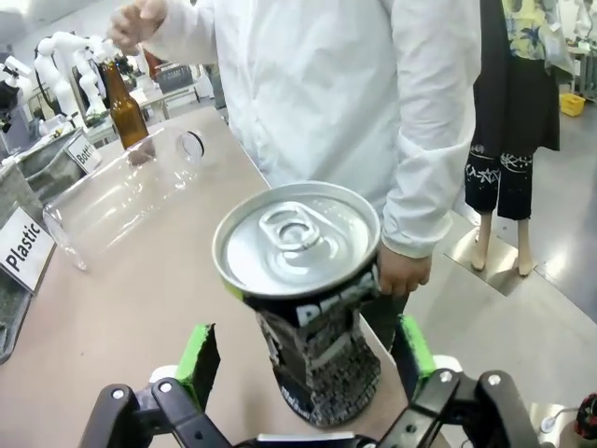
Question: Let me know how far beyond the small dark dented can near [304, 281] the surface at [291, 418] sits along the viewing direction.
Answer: 71 mm

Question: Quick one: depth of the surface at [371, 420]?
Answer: 148 mm

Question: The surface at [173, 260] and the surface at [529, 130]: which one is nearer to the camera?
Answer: the surface at [173, 260]

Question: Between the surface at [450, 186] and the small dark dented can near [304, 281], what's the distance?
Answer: 347 mm

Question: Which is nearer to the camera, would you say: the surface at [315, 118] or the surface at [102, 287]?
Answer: the surface at [102, 287]

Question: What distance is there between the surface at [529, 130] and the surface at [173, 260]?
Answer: 1198 mm

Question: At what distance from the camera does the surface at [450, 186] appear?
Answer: 375 mm

